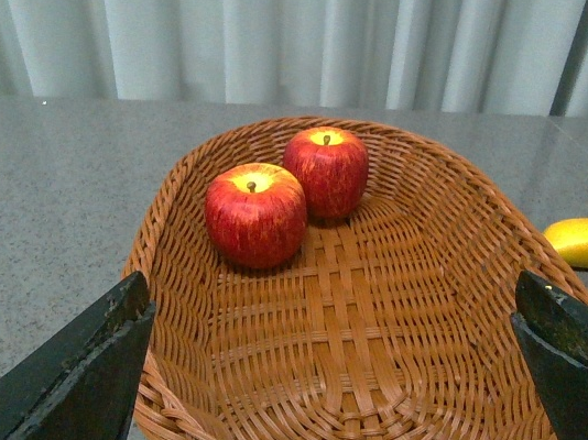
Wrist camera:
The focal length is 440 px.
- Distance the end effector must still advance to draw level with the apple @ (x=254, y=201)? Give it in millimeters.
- 161 millimeters.
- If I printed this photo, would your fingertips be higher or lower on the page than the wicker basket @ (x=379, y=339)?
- Higher.
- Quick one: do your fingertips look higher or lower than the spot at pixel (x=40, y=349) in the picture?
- Higher.
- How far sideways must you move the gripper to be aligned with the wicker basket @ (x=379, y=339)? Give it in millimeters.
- Right: 48 millimeters.
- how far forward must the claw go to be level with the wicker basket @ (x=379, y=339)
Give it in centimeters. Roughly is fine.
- 10 centimeters.
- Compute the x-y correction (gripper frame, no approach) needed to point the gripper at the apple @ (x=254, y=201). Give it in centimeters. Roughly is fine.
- Left: 3 centimeters, then down: 8 centimeters.
